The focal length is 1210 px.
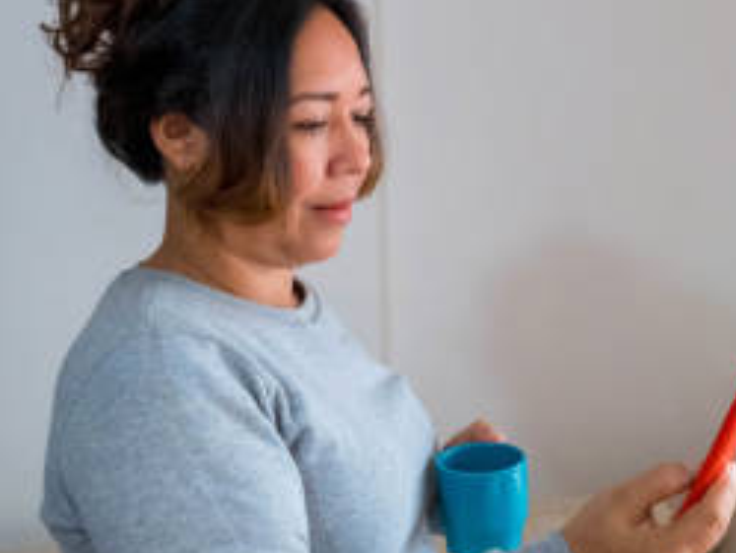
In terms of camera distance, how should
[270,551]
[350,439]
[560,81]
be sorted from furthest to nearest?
[560,81] → [350,439] → [270,551]

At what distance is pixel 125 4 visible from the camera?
994mm

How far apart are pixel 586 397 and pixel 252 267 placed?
1.20 metres

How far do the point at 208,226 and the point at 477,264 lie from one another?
1.08 meters

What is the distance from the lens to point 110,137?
106cm

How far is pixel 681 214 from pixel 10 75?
3.61 ft

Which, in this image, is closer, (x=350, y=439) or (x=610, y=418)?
(x=350, y=439)

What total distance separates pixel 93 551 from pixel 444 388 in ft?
3.80

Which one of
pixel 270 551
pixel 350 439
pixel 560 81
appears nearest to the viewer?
pixel 270 551

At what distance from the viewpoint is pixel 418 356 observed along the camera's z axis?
2.04m

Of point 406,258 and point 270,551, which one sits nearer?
point 270,551

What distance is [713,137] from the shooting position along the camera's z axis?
2033mm

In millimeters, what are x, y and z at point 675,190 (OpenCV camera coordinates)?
(529, -147, 2042)

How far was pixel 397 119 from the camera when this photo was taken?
1.97m

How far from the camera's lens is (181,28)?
966mm

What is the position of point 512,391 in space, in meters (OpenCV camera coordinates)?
(0.25, 0.20, 2.08)

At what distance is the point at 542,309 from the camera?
2.05 metres

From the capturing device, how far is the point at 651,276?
2.06 m

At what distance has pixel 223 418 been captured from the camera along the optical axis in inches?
33.6

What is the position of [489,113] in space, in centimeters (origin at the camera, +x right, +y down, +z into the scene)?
(20, -27, 198)

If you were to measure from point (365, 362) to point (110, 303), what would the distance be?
251 mm

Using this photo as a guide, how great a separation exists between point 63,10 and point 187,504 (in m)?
0.48
